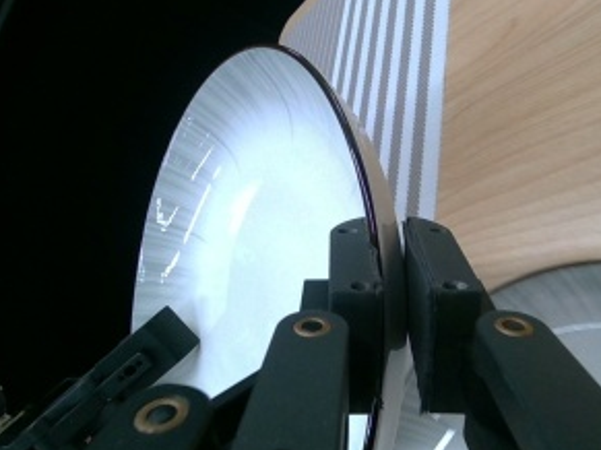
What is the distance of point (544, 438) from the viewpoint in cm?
4.5

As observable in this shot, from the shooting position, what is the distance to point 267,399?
0.055 m

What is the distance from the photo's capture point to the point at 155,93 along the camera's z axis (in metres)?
1.118

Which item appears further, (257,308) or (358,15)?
(358,15)

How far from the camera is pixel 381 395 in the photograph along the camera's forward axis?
0.250 feet

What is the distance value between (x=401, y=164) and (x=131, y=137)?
0.949 m

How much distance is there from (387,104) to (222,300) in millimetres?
206

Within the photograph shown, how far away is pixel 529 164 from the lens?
207 millimetres

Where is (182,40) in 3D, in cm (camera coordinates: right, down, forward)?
(-28.3, -45.1, 113.1)

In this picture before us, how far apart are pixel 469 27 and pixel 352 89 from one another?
13.1 centimetres

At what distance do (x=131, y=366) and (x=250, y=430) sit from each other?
17.1 centimetres

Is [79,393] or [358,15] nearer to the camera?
[79,393]

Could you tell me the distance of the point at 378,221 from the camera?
0.093 meters

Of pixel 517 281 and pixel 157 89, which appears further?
pixel 157 89

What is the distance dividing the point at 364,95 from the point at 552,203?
211mm

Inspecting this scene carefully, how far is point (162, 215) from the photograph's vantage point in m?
0.229

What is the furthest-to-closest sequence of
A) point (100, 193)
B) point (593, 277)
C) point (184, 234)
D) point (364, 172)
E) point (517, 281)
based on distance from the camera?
point (100, 193) → point (184, 234) → point (517, 281) → point (593, 277) → point (364, 172)

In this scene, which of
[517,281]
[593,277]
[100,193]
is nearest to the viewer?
[593,277]

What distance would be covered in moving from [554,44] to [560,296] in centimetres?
13.0

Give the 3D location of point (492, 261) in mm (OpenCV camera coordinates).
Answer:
(93, 18, 210)

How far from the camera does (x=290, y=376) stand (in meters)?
0.058

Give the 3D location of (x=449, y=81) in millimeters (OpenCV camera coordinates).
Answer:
(95, -92, 278)

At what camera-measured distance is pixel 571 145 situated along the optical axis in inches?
7.46
